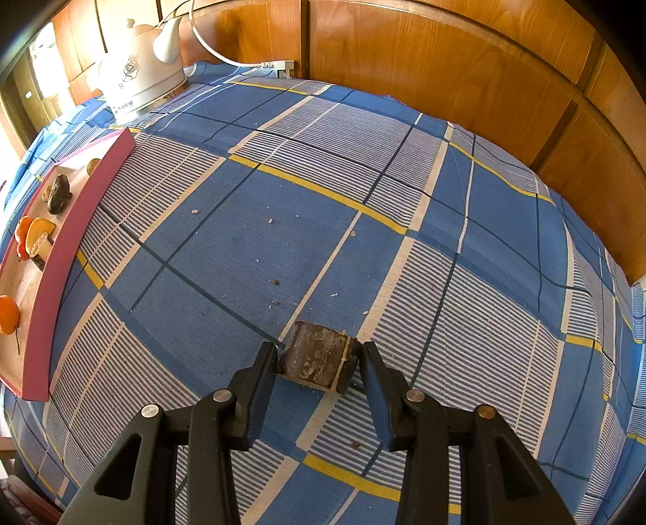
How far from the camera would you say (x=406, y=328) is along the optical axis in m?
0.137

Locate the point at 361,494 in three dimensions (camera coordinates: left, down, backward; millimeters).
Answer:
(-23, 112, -94)

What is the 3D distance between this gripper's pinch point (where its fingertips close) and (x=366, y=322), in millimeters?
31

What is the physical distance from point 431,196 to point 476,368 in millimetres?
137

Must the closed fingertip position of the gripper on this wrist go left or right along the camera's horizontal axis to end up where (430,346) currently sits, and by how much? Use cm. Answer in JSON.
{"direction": "right", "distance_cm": 6.5}

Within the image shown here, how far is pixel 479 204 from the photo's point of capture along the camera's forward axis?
18.4cm

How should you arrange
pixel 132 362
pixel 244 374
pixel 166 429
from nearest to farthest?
pixel 166 429 → pixel 244 374 → pixel 132 362

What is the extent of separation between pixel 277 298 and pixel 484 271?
14.9cm

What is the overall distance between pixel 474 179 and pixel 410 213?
4.13 inches

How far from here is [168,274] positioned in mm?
144

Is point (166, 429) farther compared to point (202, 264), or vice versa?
point (202, 264)

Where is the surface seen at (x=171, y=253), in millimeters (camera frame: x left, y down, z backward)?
(102, -20, -151)

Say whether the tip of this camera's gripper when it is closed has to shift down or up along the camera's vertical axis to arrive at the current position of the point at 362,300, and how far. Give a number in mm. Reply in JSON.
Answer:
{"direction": "up", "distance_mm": 26}

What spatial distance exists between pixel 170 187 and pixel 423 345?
230 millimetres

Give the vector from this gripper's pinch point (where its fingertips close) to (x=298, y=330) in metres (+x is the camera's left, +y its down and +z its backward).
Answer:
(0.010, -0.015, 0.020)

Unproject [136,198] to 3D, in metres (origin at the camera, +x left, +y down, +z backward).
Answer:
(0.166, -0.076, -0.172)

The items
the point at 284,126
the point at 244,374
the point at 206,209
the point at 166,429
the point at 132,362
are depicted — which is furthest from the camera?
the point at 284,126

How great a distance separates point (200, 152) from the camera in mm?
196

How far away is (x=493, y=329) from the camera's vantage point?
0.138m

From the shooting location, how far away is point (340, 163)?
19.2 cm

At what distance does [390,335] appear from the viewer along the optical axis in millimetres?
135

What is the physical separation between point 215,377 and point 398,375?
0.309ft

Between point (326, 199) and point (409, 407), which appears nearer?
point (409, 407)

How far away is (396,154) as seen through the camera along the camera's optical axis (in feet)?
0.666

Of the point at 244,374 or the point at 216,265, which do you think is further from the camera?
the point at 216,265

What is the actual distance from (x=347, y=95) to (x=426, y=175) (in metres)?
0.170

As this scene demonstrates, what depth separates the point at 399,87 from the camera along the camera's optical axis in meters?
0.258
